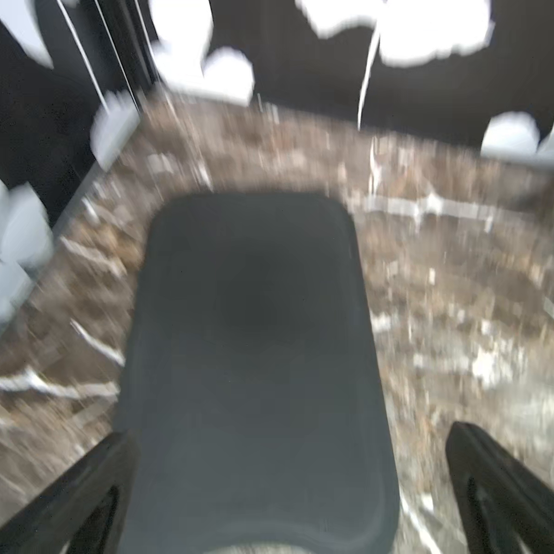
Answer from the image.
Q: How far is the fingertip position from the cutting board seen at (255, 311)? Reply in plain English.
A: Right now, the cutting board is 7.1 in from the gripper tips.
